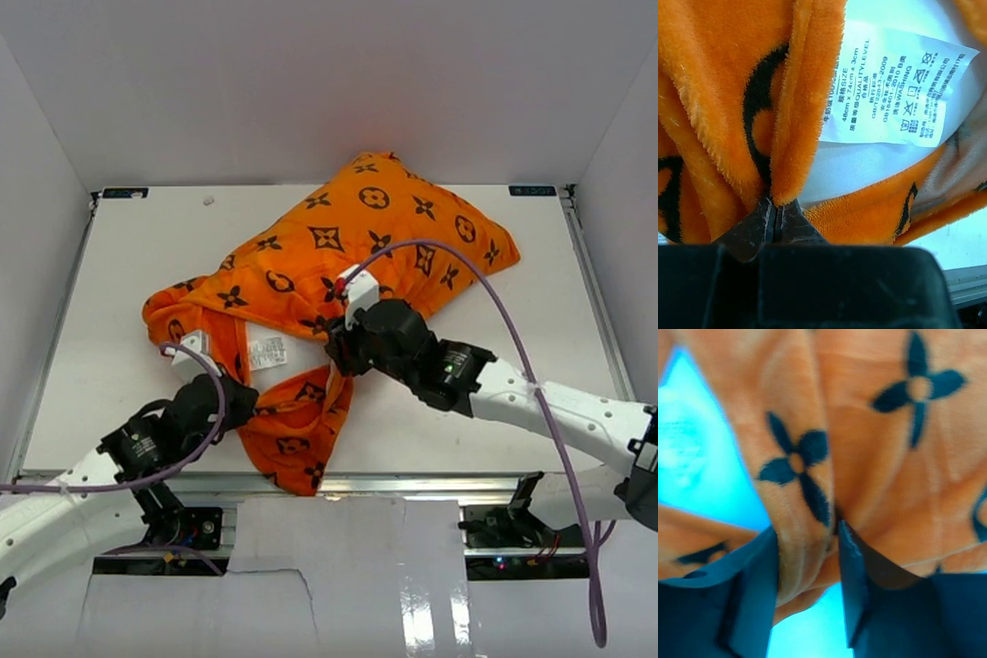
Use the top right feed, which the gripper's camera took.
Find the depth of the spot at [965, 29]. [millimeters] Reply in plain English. Looking through the camera, the spot at [965, 29] is about 192 mm away.
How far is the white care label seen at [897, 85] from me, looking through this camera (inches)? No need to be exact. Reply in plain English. The range from the camera to the white care label seen at [897, 85] is 7 in.
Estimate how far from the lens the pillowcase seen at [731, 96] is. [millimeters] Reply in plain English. The distance from the camera to the pillowcase seen at [731, 96] is 127 mm.
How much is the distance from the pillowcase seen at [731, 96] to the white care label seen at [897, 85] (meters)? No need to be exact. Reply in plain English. As the crow flies, the pillowcase seen at [731, 96] to the white care label seen at [897, 85] is 0.11 m.
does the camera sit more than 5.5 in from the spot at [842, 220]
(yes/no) Yes
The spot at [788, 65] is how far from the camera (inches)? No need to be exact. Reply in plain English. From the lens, the spot at [788, 65] is about 5 in away.
